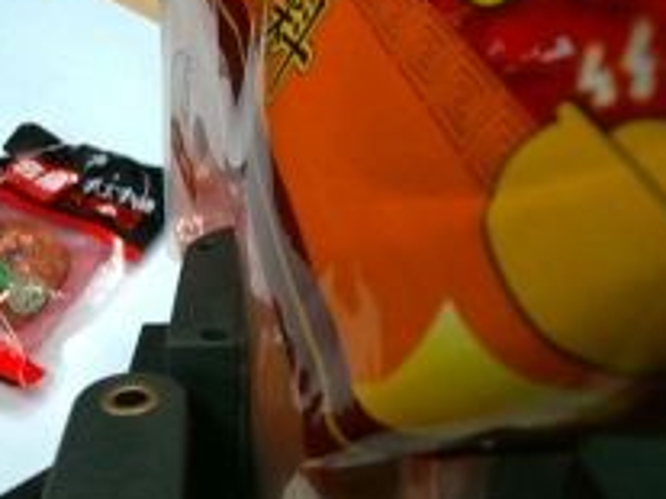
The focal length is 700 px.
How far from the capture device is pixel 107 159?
0.394 meters

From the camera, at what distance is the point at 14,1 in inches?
20.81

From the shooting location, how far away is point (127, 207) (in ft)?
1.213

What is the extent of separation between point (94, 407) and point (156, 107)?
40.4cm

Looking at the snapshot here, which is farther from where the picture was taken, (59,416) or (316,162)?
(59,416)

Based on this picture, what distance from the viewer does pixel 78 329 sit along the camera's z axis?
32.3 centimetres

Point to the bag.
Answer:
(580, 91)

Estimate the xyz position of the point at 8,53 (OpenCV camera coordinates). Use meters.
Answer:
(-0.234, -0.142, 0.478)

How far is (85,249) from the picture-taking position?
34.4 cm

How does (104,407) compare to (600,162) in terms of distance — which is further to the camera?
(104,407)

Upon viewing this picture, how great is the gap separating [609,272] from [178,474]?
4.0 centimetres

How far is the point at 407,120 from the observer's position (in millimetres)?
54

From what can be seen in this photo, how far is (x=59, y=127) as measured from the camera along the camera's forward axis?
1.392 ft

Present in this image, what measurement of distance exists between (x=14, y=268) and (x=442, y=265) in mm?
314

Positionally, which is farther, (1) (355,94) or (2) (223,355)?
(2) (223,355)

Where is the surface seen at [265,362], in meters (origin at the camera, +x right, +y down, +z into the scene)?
(-0.007, 0.012, 0.076)

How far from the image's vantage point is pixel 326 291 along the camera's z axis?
0.201ft
